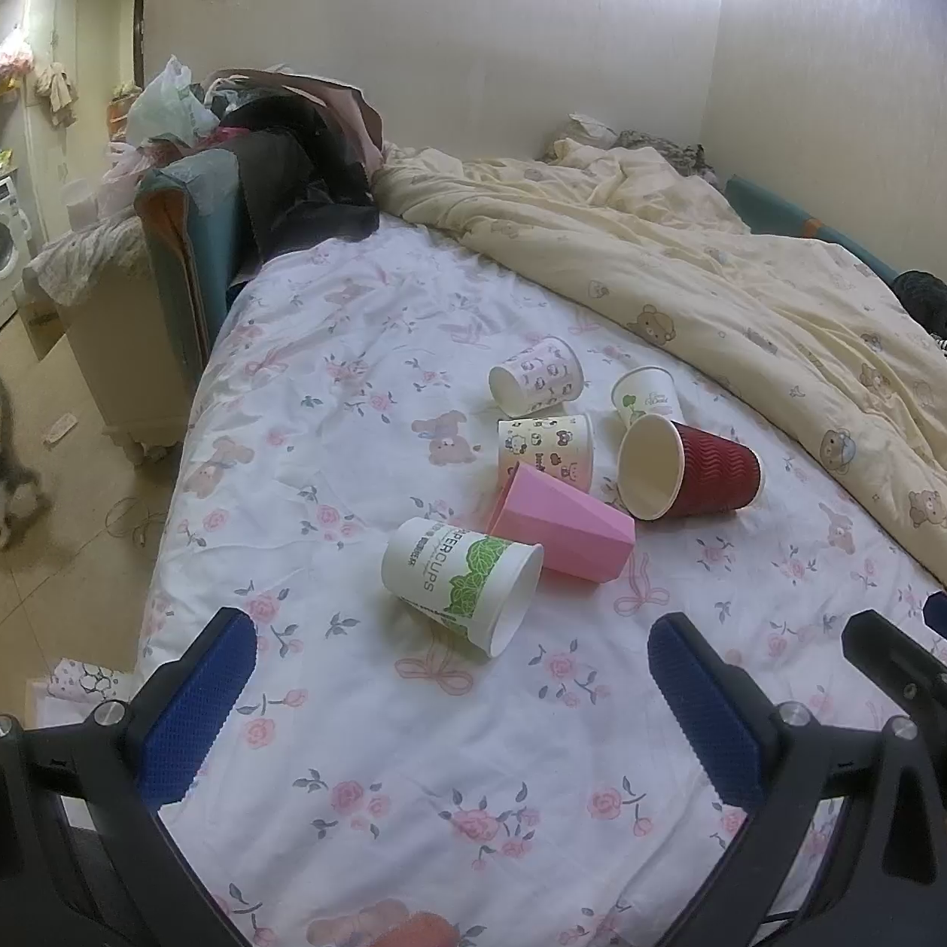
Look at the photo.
the small white cup near <470, 581> grasp width - 56 millimetres
the small white cup near <470, 581> depth from viewpoint - 245 millimetres
camera-to-floral bed sheet near <533, 799> distance - 212 millimetres
